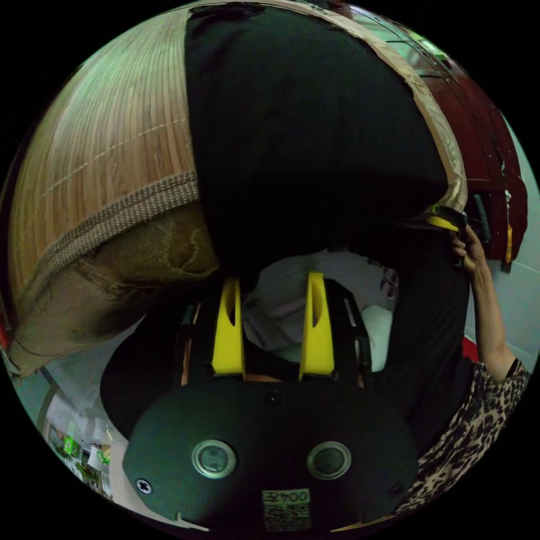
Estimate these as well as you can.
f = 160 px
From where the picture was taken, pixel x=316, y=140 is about 7.6 cm away.
